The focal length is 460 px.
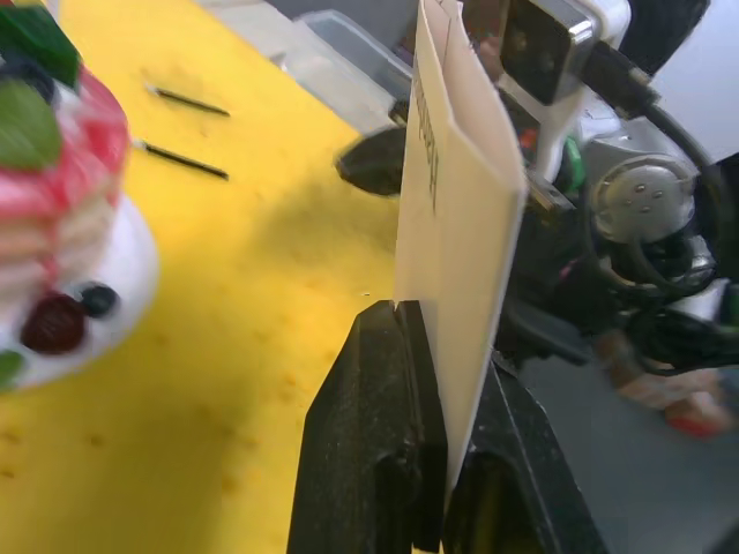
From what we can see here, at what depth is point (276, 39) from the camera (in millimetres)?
493

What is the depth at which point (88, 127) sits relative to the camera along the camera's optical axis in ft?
0.430

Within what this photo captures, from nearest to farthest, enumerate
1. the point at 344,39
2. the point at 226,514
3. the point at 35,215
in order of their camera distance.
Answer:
the point at 35,215
the point at 226,514
the point at 344,39

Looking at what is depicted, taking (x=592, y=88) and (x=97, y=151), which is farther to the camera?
(x=592, y=88)

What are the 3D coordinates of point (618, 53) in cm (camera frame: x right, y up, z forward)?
(10.1, 8.9, 17.6)

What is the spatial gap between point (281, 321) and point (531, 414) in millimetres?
170

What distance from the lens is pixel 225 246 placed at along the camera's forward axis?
0.762 ft

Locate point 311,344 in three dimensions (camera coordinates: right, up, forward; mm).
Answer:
(-26, -32, 223)

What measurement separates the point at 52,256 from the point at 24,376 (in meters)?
0.036

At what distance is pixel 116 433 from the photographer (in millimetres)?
148

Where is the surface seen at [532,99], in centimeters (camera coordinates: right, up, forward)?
(7.9, 8.3, 21.0)

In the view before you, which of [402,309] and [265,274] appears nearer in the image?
[402,309]

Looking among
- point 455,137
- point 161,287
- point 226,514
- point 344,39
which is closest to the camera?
point 455,137

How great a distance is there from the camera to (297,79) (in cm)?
44.8

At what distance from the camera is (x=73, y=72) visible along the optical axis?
0.429 feet

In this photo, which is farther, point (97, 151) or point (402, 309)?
point (97, 151)

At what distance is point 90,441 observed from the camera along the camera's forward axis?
0.143 metres

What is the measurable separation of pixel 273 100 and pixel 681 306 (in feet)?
1.119

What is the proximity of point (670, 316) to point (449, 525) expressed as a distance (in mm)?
319

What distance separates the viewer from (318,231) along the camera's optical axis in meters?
0.288

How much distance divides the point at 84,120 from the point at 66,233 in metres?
0.033

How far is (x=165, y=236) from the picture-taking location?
214mm

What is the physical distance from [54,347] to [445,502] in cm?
13.2
